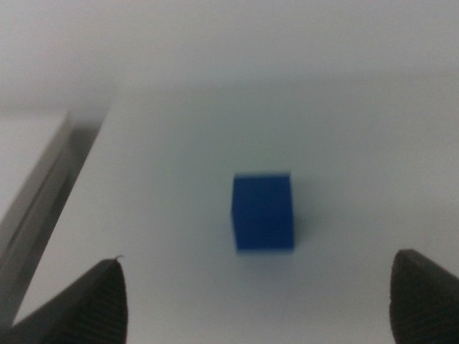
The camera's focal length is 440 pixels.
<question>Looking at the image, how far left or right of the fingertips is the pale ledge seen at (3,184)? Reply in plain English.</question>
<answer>Taken left-right from the claw, the pale ledge seen at (3,184) is located 26.5 centimetres to the left.</answer>
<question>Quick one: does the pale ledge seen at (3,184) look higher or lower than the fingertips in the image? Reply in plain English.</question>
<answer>The pale ledge seen at (3,184) is higher in the image.</answer>
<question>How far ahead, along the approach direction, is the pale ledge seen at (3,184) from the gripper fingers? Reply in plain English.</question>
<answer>Only counting the approach direction, the pale ledge seen at (3,184) is forward of the fingertip plane by 34.3 centimetres.</answer>
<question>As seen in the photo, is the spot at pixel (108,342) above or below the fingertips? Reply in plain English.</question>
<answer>The spot at pixel (108,342) appears below the fingertips in the photo.</answer>
